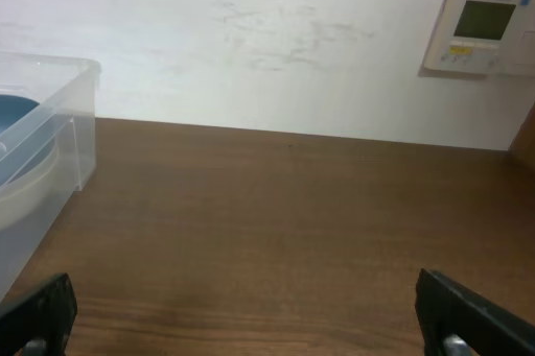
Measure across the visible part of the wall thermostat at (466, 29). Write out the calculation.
Actual span ≈ 14.1 cm
Endpoints: (436, 27), (520, 35)
Span in pixels = √((520 − 436)² + (35 − 27)²) = 84 px
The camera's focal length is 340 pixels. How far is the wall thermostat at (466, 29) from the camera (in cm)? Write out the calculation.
Distance = focal length × actual span ÷ span in pixels = 340 × 14.1 ÷ 84 = 57.1 cm
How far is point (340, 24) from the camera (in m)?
0.546
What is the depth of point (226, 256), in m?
0.341
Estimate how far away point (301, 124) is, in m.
0.631
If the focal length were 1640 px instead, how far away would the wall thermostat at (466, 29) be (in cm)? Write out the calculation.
Distance = focal length × actual span ÷ span in pixels = 1640 × 14.1 ÷ 84 = 275.3 cm
